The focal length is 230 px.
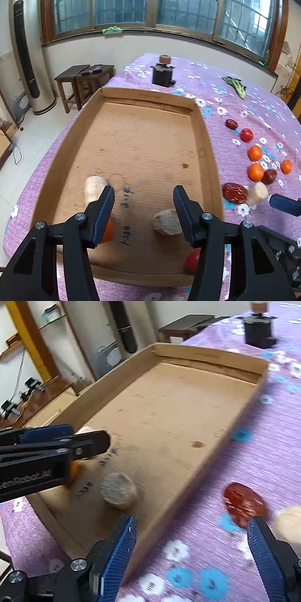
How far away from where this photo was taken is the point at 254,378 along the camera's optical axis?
0.277 meters

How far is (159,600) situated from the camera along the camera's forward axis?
146mm

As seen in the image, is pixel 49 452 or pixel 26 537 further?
pixel 26 537

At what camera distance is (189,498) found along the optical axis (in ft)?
0.645

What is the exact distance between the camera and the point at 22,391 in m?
1.774

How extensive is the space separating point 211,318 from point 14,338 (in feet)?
5.152

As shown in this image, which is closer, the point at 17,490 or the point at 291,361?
the point at 17,490

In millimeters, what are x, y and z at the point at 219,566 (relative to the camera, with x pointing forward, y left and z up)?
(152, -49, -87)

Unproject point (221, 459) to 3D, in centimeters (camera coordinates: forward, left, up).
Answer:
(21.8, -6.9, -0.8)

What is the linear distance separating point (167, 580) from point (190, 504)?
7.0 centimetres

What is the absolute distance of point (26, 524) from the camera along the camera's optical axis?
0.234m

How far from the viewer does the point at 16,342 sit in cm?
151.9

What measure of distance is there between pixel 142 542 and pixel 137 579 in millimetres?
39

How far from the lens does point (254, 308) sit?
1.053 feet

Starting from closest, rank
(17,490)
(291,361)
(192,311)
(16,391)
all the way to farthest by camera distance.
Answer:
(17,490)
(291,361)
(192,311)
(16,391)

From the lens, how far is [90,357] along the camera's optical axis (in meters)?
1.981

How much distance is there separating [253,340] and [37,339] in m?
1.826

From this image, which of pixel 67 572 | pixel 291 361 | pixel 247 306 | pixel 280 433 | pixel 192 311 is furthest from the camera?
pixel 192 311

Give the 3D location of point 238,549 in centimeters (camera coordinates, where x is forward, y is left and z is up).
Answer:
(15.5, -6.5, -7.6)

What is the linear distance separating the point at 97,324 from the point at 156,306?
55.7 centimetres

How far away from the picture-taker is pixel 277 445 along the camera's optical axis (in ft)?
0.679

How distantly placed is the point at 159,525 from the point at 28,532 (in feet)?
0.542
